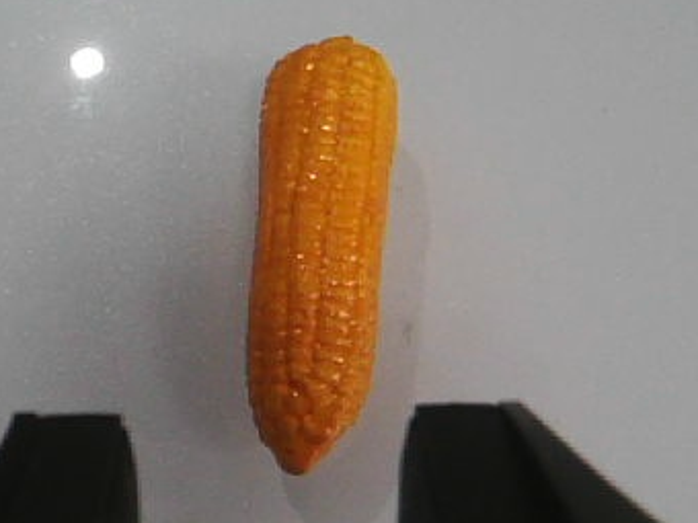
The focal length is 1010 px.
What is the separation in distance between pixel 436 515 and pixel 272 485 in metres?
0.225

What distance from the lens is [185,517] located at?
0.313 metres

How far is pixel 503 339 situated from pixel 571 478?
23.6 centimetres

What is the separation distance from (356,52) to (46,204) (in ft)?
0.396

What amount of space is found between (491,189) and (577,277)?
0.041 meters

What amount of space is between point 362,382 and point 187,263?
83 mm

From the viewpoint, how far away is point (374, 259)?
0.995 ft

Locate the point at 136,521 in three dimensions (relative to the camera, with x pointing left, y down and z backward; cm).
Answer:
(2.3, 2.8, -10.8)

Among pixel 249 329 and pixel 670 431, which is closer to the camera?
pixel 249 329

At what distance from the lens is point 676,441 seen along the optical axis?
0.325 metres

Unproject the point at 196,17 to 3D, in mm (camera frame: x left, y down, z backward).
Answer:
(57, -92, -372)

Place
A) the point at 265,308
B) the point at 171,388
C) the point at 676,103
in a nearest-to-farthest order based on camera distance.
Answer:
1. the point at 265,308
2. the point at 171,388
3. the point at 676,103

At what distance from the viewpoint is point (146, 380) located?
1.072 feet

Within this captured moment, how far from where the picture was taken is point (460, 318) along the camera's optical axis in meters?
0.336

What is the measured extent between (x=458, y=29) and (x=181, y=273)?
13.6cm

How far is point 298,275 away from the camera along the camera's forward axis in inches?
11.54

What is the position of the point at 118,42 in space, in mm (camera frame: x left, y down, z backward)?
(86, -82, -368)

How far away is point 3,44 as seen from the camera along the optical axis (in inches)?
14.42

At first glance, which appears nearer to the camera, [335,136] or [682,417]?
[335,136]

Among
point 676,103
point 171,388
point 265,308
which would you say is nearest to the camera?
point 265,308

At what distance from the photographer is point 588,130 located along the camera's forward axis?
360 mm

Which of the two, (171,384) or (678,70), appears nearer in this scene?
(171,384)

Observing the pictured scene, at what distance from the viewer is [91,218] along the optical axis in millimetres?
344
